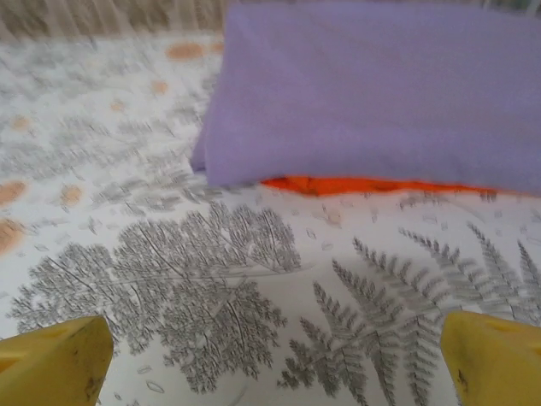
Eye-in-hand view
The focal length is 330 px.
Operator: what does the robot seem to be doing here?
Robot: handling or folding cloth
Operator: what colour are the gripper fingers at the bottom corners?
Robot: the gripper fingers are yellow.
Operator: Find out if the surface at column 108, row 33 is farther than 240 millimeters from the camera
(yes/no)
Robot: yes
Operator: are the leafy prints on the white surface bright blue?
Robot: no, they're grey
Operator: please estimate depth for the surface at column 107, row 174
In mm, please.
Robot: 235 millimeters
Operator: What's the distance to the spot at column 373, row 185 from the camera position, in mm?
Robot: 212 millimeters
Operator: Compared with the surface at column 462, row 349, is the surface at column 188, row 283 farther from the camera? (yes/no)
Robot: yes
